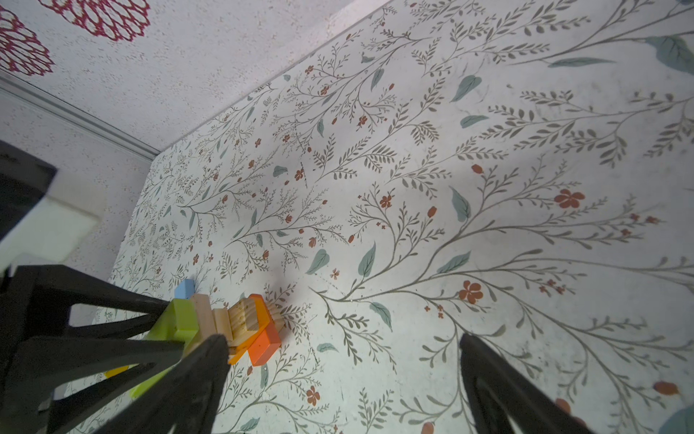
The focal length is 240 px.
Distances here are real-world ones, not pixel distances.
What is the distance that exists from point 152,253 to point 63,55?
433 mm

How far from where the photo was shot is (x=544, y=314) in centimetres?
15.6

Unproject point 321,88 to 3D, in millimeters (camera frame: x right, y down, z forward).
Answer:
(-36, -179, 377)

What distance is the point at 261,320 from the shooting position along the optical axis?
0.23 metres

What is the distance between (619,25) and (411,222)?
0.21 meters

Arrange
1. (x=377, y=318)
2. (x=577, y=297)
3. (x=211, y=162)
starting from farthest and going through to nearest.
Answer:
(x=211, y=162), (x=377, y=318), (x=577, y=297)

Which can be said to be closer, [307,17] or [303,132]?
[303,132]

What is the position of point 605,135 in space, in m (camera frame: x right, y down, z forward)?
(0.183, -0.050, 0.169)

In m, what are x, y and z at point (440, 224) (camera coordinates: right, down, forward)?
(0.083, 0.011, 0.211)

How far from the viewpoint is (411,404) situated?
17.9 cm

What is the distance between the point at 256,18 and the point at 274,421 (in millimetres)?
557

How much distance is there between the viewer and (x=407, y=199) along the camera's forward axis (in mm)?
236

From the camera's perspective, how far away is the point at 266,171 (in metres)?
0.38

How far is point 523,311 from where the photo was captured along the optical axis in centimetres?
16.2

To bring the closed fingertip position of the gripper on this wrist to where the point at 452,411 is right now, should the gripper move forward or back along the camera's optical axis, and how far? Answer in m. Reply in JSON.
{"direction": "forward", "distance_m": 0.070}

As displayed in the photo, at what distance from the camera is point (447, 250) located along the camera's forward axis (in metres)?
0.20

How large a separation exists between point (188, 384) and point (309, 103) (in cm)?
37.2

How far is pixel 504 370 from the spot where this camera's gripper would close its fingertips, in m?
0.05

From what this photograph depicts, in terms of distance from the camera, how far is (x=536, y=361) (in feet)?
0.49

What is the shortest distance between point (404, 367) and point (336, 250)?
0.384 ft

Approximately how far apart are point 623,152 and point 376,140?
0.20 meters

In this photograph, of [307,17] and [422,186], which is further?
[307,17]

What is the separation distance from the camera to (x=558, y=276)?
0.16m

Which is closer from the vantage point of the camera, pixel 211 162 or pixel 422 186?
pixel 422 186

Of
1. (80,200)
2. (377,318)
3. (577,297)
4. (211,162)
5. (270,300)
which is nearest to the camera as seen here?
(80,200)

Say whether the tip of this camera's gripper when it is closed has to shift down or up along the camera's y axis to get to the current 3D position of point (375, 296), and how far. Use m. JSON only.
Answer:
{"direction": "down", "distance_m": 0.022}

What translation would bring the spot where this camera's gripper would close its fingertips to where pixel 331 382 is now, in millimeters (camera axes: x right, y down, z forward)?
(-10, 92, 122)
